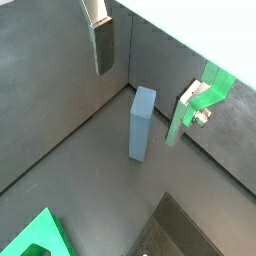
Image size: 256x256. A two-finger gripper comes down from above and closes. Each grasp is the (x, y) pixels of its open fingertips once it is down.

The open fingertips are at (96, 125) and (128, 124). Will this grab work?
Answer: No

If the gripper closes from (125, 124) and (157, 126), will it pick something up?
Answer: Yes

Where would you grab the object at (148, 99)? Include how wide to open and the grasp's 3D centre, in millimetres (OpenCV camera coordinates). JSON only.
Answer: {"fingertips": [[127, 113], [157, 123]], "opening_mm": 55, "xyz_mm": [30, -14, 274]}

